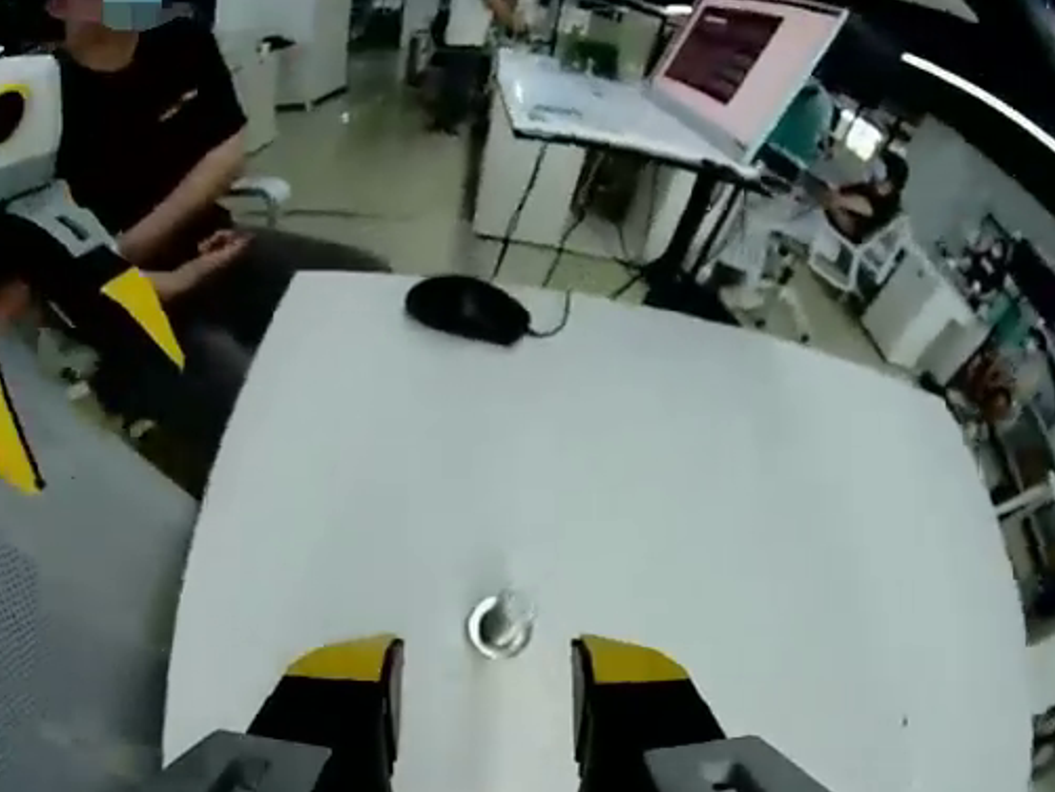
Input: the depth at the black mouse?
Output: 14.7 inches
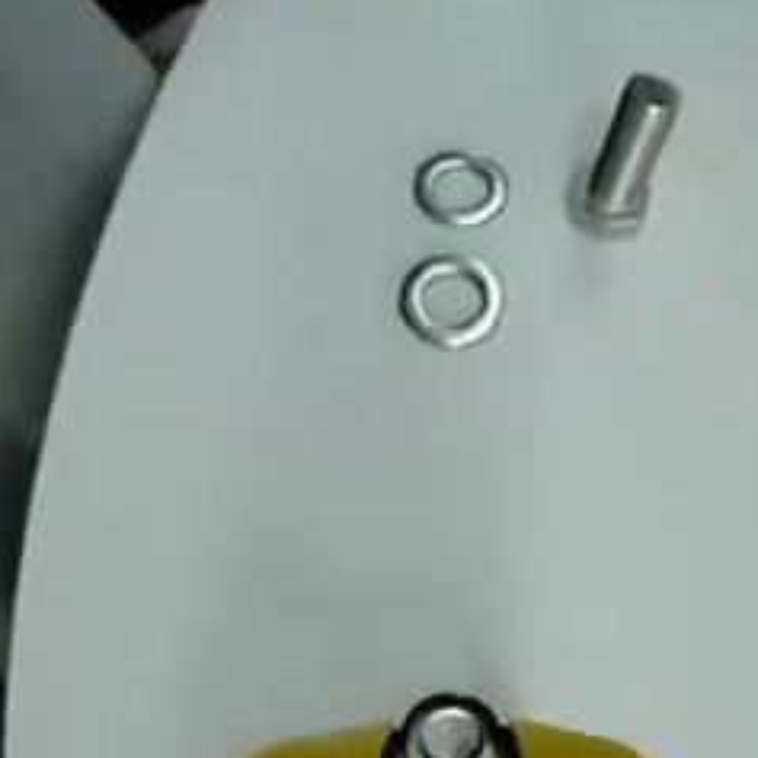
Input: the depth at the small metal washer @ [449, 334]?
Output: 9.0 inches
